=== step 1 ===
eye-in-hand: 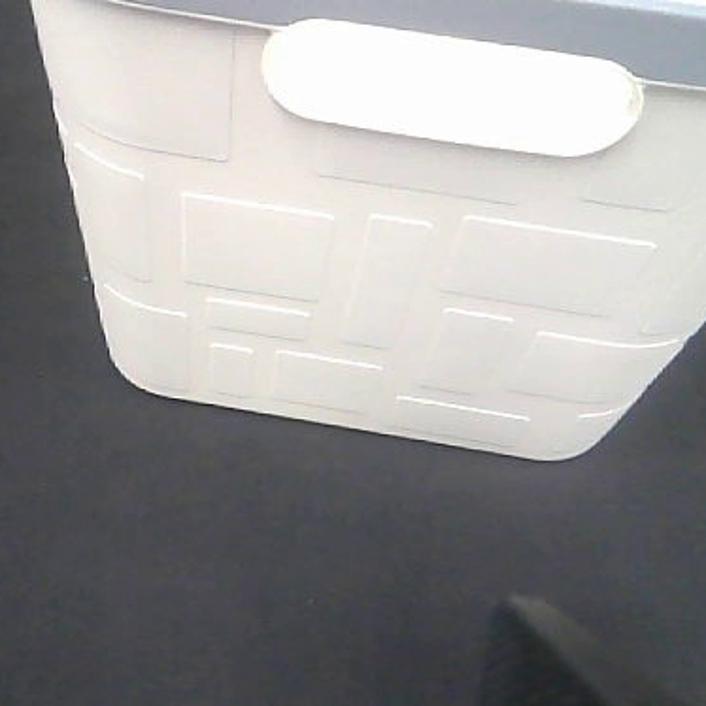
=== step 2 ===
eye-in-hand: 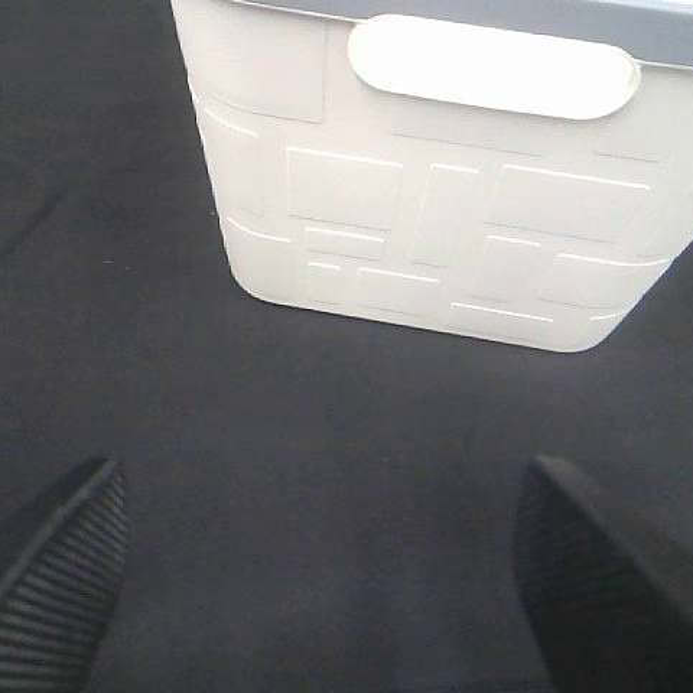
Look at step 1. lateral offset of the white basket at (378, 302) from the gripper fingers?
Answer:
About 5.4 cm right, I think.
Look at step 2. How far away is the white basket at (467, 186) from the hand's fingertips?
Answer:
My estimate: 19.3 cm.
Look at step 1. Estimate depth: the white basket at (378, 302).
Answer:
I'd estimate 31.3 cm.
